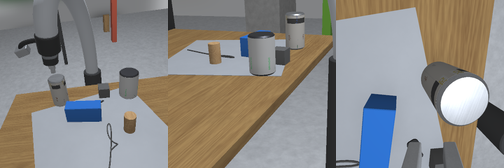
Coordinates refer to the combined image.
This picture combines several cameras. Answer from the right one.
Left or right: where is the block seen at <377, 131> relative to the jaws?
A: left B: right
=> A: left
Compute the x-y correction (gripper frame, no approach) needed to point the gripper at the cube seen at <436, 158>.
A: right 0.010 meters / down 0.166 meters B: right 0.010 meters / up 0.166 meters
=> A: right 0.010 meters / down 0.166 meters
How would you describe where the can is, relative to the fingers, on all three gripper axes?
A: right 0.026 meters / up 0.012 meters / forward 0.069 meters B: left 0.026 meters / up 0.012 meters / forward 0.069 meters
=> A: right 0.026 meters / up 0.012 meters / forward 0.069 meters
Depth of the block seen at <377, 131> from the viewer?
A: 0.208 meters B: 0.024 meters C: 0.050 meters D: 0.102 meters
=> A: 0.208 meters
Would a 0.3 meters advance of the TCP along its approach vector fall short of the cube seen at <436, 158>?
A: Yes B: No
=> B: No
